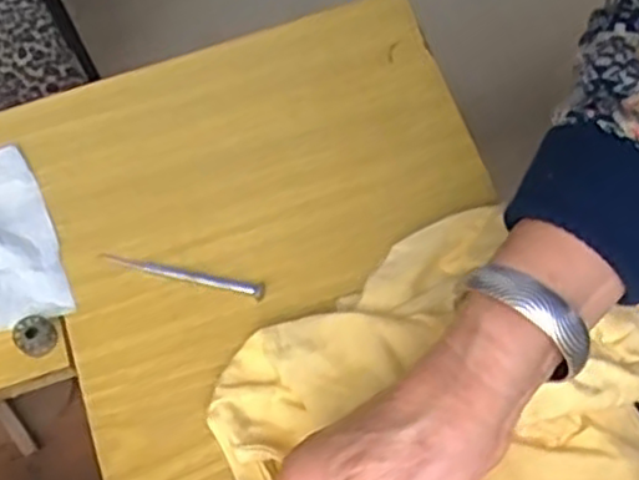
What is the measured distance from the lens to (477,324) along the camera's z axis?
0.33 meters

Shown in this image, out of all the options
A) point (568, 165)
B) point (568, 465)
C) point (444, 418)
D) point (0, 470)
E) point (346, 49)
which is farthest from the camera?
point (0, 470)

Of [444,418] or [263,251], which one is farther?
[263,251]

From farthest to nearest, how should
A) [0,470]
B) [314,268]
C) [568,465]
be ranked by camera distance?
[0,470], [314,268], [568,465]

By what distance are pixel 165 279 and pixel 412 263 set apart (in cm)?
14.0

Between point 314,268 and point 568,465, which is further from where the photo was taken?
point 314,268

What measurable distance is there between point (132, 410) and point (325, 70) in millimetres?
235

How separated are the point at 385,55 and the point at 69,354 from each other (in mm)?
259

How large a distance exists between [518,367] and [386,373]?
0.10 m

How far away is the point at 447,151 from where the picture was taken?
19.86 inches

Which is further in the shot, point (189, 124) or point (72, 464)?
point (72, 464)

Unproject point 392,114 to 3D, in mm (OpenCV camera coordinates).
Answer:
(45, -76, 520)

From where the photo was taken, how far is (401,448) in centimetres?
31.8

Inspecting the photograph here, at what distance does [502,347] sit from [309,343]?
134 millimetres

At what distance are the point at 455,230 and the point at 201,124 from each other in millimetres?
170

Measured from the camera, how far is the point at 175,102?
0.53m

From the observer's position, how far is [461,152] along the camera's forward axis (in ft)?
1.65

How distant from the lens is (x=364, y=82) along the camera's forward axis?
20.87 inches

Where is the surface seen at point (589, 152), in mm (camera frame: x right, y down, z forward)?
(115, -37, 360)

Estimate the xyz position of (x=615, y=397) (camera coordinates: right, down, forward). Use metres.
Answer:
(0.147, 0.078, 0.420)

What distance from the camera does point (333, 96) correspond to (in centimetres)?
52.8

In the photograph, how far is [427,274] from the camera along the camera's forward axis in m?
0.46

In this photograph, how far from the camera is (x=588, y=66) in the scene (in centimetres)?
37.9
